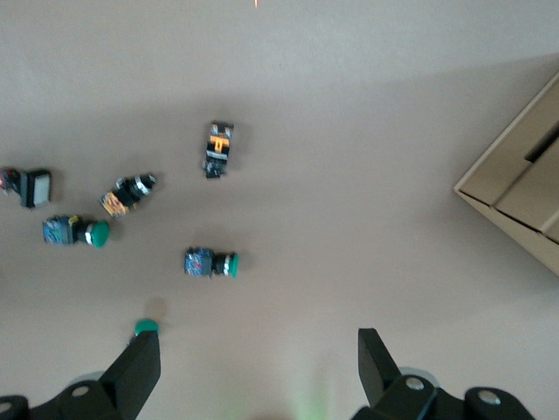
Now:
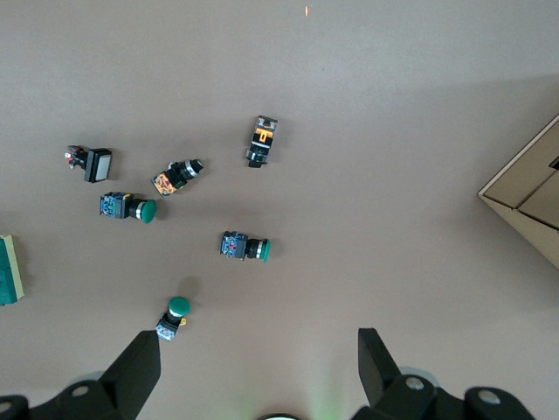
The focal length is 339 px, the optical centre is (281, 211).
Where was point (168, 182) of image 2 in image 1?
[117, 201]
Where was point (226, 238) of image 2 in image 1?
[189, 255]
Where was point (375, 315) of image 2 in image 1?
[355, 319]
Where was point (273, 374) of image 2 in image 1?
[254, 387]
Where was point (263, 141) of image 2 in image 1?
[219, 150]
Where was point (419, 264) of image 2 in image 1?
[397, 265]
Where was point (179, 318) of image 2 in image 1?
hidden
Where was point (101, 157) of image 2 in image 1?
[37, 180]
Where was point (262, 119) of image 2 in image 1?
[216, 126]
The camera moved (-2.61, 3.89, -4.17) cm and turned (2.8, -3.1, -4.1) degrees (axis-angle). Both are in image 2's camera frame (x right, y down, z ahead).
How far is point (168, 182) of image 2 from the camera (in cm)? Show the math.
Same point in image 1: (117, 201)
Lens distortion: small
Without the rotation = (117, 201) rotated by (-2.8, 3.1, 4.1) degrees = (140, 207)
Parallax in x = 140 − 168 = -28 px
Pixels from centre = 140 − 281 = -141 px
Depth = (focal length × move right − pixels from centre × move ahead) / parallax = (339 × (-2.61) − (-141) × (-4.17)) / (-28) = (-884.79 − 587.97) / (-28) = -1472.76 / (-28) = 52.6 cm
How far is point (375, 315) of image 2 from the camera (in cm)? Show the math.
Same point in image 1: (355, 319)
Lens distortion: small
Without the rotation = (355, 319) rotated by (-2.8, 3.1, 4.1) degrees = (367, 345)
Parallax in y = 345 − 315 = 30 px
Pixels from centre = 345 − 211 = 134 px
Depth = (focal length × move down − pixels from centre × move ahead) / parallax = (339 × 3.89 − 134 × (-4.17)) / 30 = (1318.71 − (-558.78)) / 30 = 1877.49 / 30 = 62.6 cm
